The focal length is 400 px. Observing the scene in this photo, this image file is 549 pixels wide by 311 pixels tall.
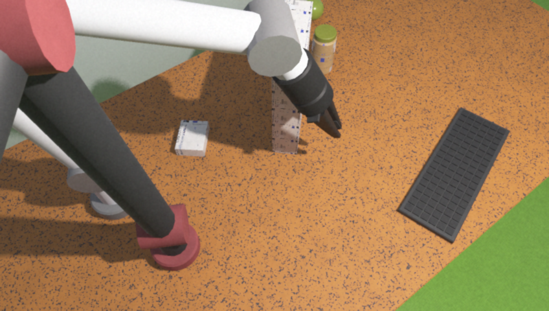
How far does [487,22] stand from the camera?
48.73 inches

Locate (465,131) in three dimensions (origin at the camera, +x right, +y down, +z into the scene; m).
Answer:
(0.475, -0.060, 1.001)

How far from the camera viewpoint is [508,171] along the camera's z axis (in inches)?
37.77

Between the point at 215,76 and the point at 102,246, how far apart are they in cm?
52.8

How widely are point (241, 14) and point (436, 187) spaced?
0.62m

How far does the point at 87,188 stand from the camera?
0.78m

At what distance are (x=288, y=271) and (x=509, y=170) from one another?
584 mm

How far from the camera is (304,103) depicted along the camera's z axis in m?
0.69

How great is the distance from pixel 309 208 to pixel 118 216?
421 mm

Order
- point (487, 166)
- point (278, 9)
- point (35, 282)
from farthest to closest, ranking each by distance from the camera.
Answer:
point (487, 166)
point (35, 282)
point (278, 9)

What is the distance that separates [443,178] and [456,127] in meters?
0.16

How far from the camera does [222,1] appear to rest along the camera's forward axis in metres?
1.34

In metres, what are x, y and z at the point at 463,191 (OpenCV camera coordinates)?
(0.427, 0.081, 0.912)

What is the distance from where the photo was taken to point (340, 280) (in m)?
0.82

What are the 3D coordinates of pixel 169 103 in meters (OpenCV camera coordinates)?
(-0.278, -0.137, 1.071)

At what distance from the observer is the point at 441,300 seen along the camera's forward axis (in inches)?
55.40

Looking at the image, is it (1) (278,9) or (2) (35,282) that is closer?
(1) (278,9)

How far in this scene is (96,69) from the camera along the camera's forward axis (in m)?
1.23

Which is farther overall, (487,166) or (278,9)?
(487,166)

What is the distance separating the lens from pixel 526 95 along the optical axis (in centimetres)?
108.3

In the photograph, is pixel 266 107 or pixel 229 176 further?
pixel 266 107

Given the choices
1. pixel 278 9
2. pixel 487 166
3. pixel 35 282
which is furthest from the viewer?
pixel 487 166

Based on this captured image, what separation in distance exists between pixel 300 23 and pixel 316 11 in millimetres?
444
